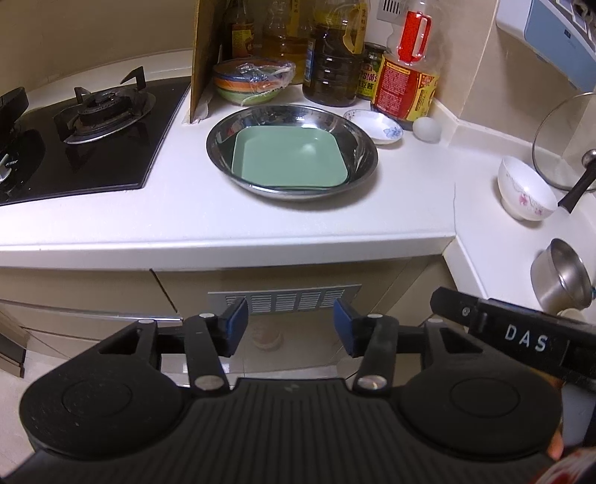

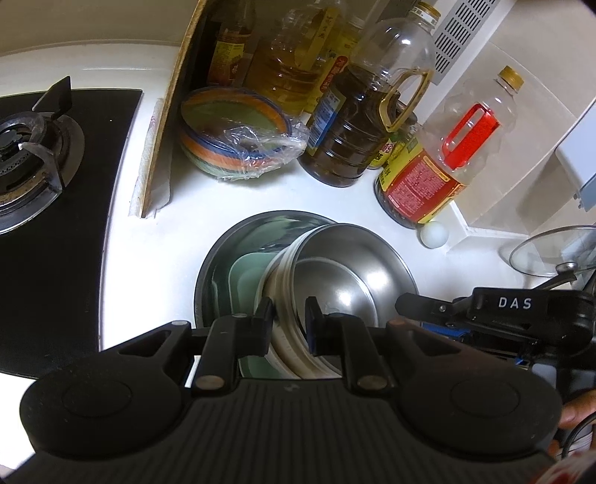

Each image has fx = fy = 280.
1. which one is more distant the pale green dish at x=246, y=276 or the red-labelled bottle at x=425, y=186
red-labelled bottle
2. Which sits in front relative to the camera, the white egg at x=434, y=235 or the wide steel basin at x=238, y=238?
wide steel basin
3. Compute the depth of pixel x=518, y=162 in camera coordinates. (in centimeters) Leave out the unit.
31
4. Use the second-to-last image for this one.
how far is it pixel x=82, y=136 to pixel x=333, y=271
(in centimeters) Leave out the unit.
48
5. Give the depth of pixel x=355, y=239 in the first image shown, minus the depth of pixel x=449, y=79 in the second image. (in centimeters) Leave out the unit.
-11
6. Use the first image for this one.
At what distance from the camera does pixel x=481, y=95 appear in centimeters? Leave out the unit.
37
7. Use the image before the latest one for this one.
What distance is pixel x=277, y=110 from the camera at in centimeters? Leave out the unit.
39
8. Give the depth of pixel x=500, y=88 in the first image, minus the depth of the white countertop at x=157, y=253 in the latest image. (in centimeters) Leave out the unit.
11
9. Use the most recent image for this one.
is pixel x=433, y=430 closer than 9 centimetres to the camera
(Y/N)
Y
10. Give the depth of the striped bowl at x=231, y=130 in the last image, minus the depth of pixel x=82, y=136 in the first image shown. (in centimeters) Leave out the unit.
-11
